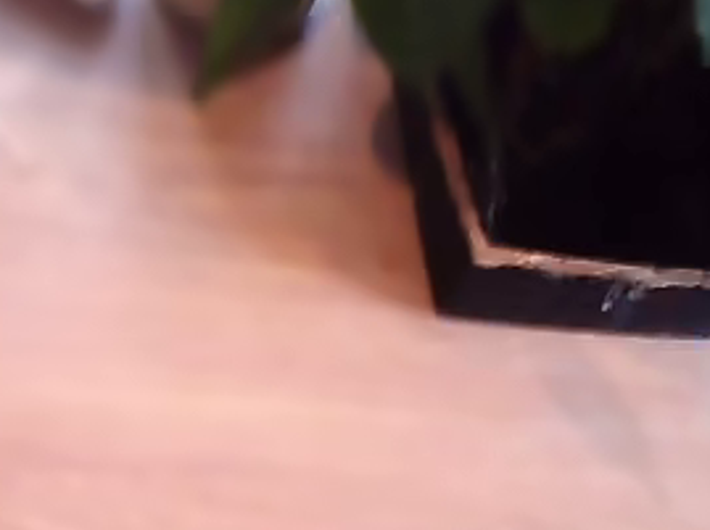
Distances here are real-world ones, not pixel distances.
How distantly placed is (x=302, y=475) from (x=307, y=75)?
16.2 centimetres

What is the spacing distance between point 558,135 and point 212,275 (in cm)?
13.6

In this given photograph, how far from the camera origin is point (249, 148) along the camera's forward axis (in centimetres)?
42.4

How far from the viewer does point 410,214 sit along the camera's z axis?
430 millimetres

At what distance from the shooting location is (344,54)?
0.46 metres

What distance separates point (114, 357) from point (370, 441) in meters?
0.08

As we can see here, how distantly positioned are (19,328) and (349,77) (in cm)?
16.6

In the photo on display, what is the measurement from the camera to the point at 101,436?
13.59 inches

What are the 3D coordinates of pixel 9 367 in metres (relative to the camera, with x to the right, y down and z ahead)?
(-0.103, 0.030, 0.348)

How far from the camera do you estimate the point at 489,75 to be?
0.41 meters

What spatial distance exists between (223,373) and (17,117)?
0.12 m

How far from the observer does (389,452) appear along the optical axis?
37.4 cm

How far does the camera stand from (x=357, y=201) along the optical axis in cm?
42.6

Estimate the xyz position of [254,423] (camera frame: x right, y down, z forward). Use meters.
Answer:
(-0.030, 0.048, 0.364)

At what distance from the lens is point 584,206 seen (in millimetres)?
436

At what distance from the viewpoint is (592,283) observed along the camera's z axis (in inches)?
15.37

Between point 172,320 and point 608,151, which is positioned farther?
point 608,151

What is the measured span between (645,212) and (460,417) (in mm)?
107

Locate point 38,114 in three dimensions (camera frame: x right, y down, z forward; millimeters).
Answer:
(-107, -51, 404)

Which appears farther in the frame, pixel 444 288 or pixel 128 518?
pixel 444 288
